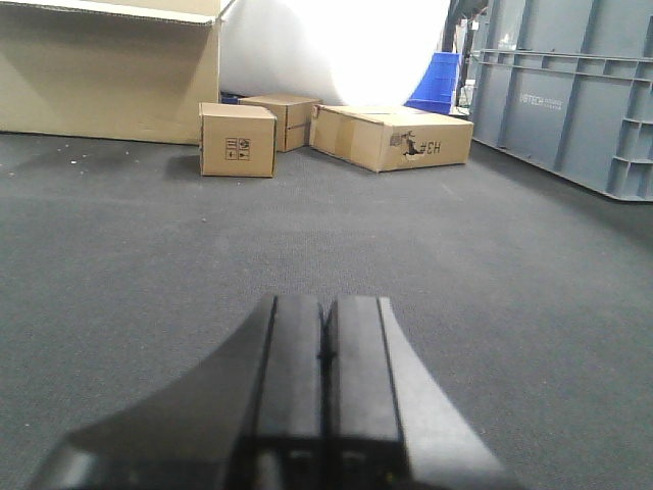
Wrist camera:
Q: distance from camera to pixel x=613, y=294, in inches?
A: About 19.8in.
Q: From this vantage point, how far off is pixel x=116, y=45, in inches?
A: Approximately 35.7in.
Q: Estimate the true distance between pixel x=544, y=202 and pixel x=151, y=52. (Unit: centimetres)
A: Straight line: 72.5cm.
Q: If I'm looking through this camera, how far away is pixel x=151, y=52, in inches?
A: About 36.2in.
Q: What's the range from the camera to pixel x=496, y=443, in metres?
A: Close to 0.294m.
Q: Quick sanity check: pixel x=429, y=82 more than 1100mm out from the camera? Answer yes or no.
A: yes
